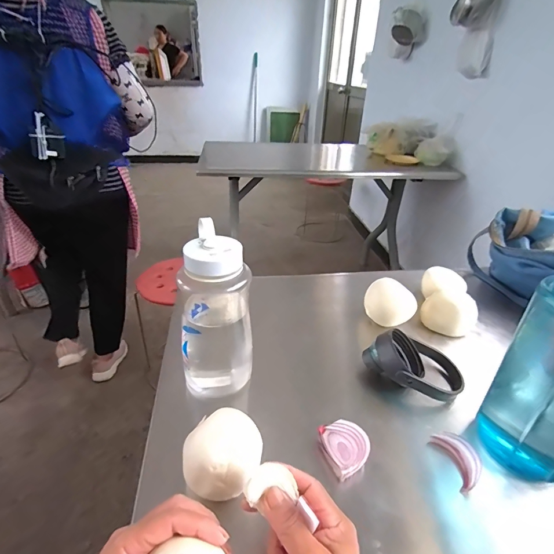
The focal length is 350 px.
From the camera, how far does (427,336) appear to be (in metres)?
0.60

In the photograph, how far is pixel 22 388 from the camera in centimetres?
135.5

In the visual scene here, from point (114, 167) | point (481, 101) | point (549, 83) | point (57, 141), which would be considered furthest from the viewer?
point (481, 101)

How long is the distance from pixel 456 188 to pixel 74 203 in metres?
1.60

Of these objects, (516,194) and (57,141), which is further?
(516,194)

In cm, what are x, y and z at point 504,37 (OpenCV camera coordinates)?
(111.7, -117.4, 173.5)

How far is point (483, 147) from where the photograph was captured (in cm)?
192.2

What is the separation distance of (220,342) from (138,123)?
1.00 m

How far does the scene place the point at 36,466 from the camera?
3.693ft

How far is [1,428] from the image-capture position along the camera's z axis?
121.1 cm

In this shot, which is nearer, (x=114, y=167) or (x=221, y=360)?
(x=221, y=360)

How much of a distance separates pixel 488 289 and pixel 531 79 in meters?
1.52

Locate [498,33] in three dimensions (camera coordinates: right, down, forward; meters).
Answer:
(1.088, -1.197, 1.740)

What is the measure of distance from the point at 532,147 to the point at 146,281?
1905mm

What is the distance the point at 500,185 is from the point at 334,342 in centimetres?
165.1

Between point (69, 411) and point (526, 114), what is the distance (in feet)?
7.97

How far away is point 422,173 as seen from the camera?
1.68 meters

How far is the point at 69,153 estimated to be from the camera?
0.97m

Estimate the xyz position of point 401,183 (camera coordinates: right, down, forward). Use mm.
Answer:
(633, -477, 1800)

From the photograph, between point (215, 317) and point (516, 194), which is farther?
point (516, 194)

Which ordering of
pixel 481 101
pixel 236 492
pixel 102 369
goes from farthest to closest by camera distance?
pixel 481 101 → pixel 102 369 → pixel 236 492

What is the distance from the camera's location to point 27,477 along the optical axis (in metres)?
1.10

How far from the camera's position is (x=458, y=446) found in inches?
15.80
